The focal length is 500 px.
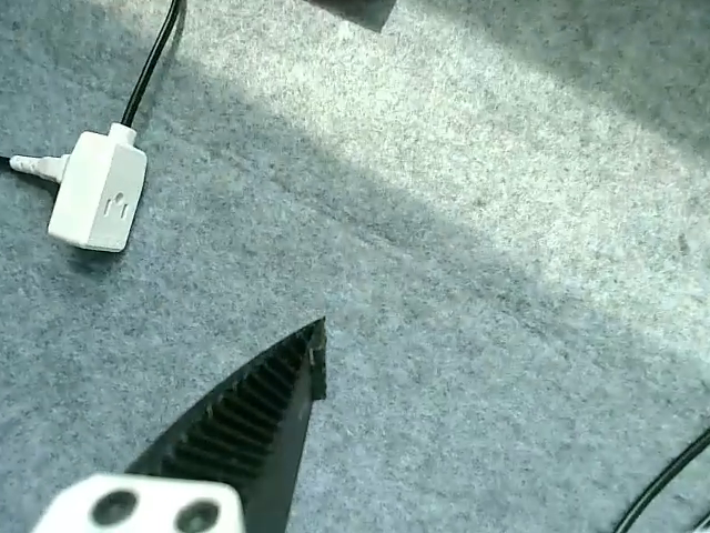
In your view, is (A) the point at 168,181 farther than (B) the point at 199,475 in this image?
Yes

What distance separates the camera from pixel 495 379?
238 millimetres

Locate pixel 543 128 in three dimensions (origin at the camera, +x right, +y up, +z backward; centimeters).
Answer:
(8.9, 6.6, -23.7)

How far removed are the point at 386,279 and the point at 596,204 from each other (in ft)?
0.344

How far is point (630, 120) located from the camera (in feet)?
0.779

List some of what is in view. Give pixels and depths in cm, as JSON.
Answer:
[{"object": "white socket", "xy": [99, 191], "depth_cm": 21.0}]

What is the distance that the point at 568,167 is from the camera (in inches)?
9.35

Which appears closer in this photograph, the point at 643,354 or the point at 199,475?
the point at 199,475

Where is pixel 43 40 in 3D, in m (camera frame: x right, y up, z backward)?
(-0.148, 0.108, -0.238)

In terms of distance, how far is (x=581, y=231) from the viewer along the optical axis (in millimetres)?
237

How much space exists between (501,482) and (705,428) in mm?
100

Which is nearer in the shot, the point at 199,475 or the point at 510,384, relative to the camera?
the point at 199,475

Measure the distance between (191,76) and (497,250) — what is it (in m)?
0.167

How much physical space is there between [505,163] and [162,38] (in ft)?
0.556

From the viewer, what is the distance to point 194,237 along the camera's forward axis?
0.238 m

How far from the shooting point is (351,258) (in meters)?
0.238

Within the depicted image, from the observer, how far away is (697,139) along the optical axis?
237 millimetres

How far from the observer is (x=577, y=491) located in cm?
23.8
